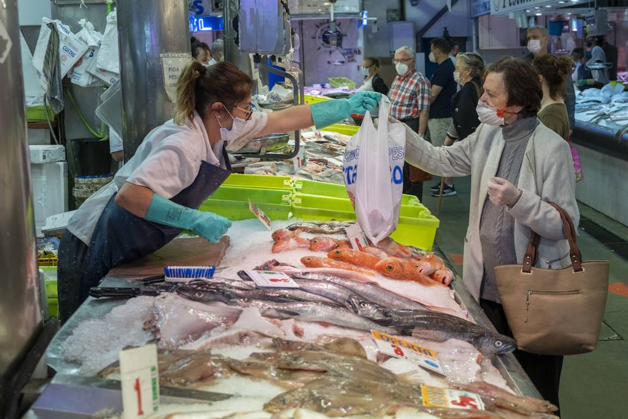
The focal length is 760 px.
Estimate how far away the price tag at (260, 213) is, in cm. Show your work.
Edges: (247, 202), (272, 227)
True span across the view ≈ 19.0 cm
Span in pixels = √((272 - 247)² + (227 - 202)²) = 35 px
Distance from the camera = focal length × true span / span in pixels = 760 × 19.0 / 35 = 412.6 cm
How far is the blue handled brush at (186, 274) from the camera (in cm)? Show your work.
Edges: (164, 274), (214, 274)
True span across the view ≈ 20.0 cm
Span in pixels = 214 - 164 = 50 px
Distance from the camera = focal length × true span / span in pixels = 760 × 20.0 / 50 = 304.0 cm
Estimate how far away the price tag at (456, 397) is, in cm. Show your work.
Edges: (421, 395), (483, 403)
True span across the view ≈ 16.4 cm
Span in pixels = √((483 - 421)² + (403 - 395)²) = 63 px
Distance from the camera = focal length × true span / span in pixels = 760 × 16.4 / 63 = 197.8 cm
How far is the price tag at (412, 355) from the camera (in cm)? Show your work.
Edges: (370, 331), (444, 374)
True span across the view ≈ 26.9 cm
Span in pixels = √((444 - 370)² + (374 - 331)²) = 86 px
Distance from the camera = focal length × true span / span in pixels = 760 × 26.9 / 86 = 237.7 cm
